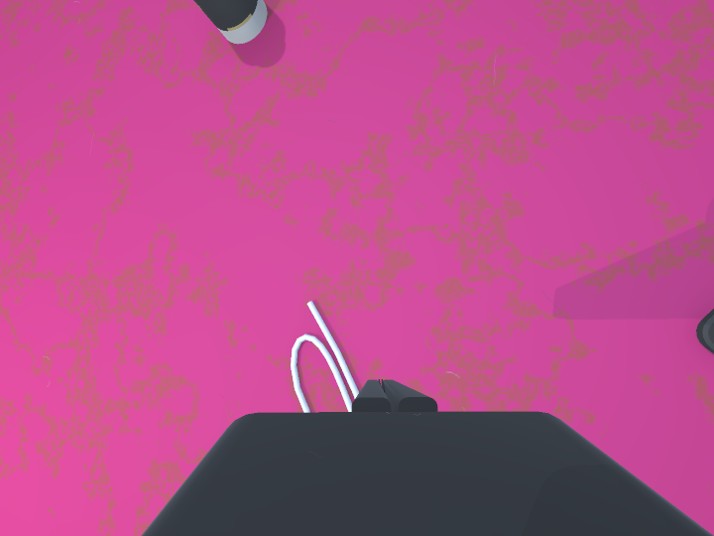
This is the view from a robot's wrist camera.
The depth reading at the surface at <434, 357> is 23.0 cm.
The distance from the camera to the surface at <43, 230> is 34.5 cm.
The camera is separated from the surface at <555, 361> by 21.0 cm.
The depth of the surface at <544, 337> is 21.3 cm.
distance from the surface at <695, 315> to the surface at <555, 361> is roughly 7.8 cm
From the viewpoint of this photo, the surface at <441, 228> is 23.7 cm away.
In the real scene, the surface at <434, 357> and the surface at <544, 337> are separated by 6.9 cm, point to point.
